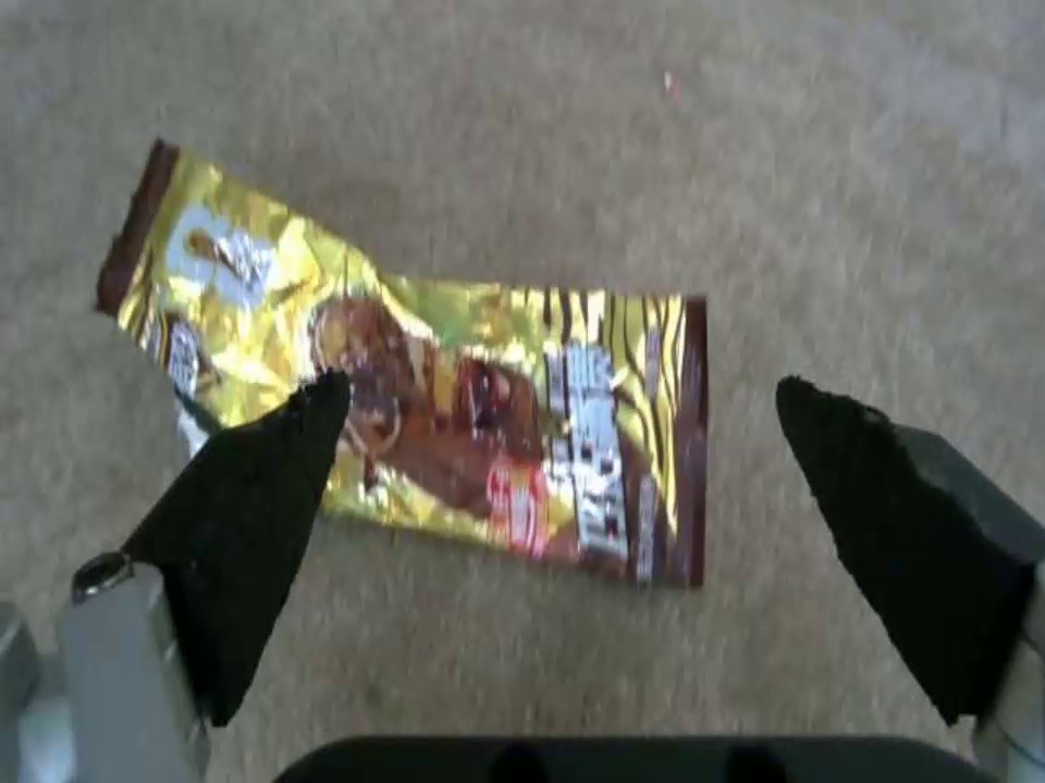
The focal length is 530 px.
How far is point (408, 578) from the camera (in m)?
0.174
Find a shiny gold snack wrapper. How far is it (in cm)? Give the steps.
Location: (528, 422)
Opposite edges: (98, 285), (705, 461)
Size in pixels = sqrt((705 - 98)^2 + (461 - 285)^2) = 632 px
Physical size ≈ 20.6 cm
Distance = focal length * physical size / size in pixels = 530 * 20.6 / 632 = 17.3 cm
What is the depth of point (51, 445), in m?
0.182
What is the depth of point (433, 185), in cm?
25.0
